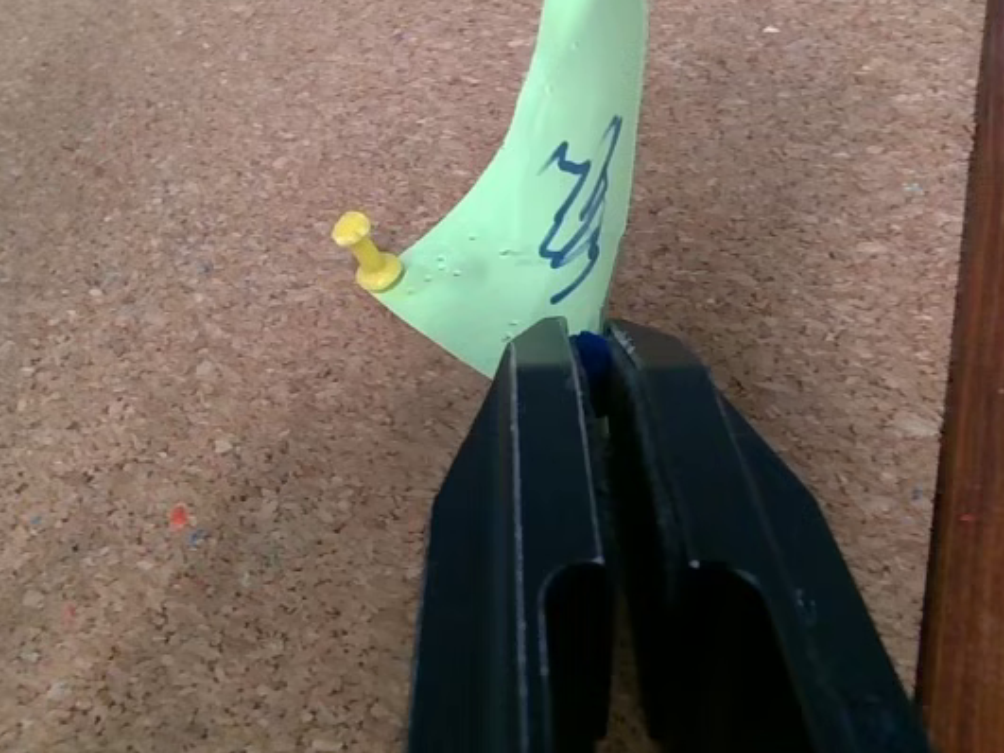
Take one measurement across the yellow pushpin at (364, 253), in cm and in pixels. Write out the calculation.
Physical span ~ 1.4 cm
Edges: (338, 220), (391, 287)
Span in the image = sqrt((391 - 338)**2 + (287 - 220)**2) = 85 px
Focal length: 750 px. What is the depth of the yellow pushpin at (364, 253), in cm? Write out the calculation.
Distance = focal length * physical span / span in the image = 750 * 1.4 / 85 = 12.4 cm
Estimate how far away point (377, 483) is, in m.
0.10
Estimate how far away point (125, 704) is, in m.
0.09
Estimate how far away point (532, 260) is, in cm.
11.5
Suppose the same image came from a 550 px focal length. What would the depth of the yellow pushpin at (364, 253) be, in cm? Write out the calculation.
Distance = focal length * physical span / span in the image = 550 * 1.4 / 85 = 9.1 cm
